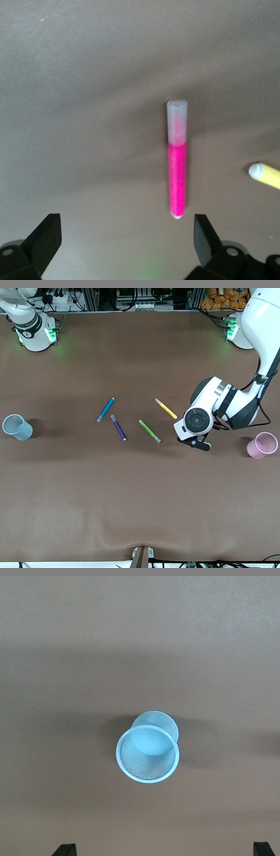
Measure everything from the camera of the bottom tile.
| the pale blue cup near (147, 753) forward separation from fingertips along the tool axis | 35.7 centimeters |
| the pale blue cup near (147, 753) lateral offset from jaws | left 5.1 centimeters |
